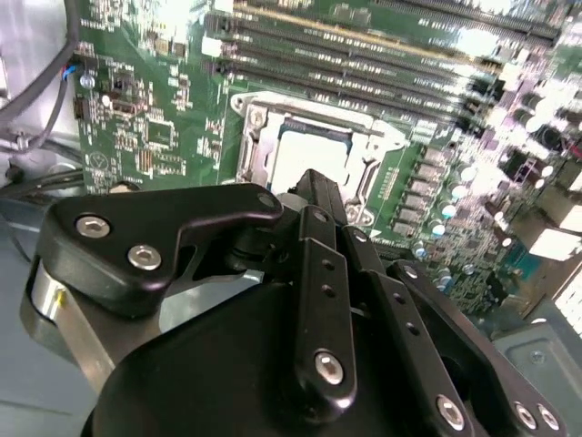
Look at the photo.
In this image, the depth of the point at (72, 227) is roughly 71 millimeters.
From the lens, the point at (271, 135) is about 209 millimeters away.
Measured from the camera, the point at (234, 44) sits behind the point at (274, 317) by 105 millimeters.
